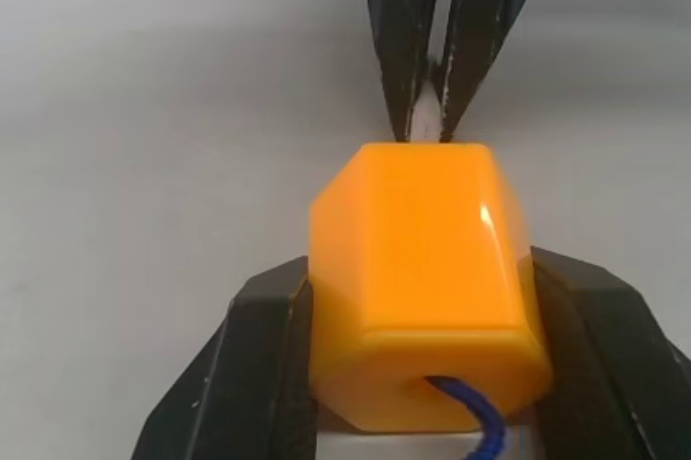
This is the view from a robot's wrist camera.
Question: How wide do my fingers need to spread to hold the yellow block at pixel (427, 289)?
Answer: 0.028 metres

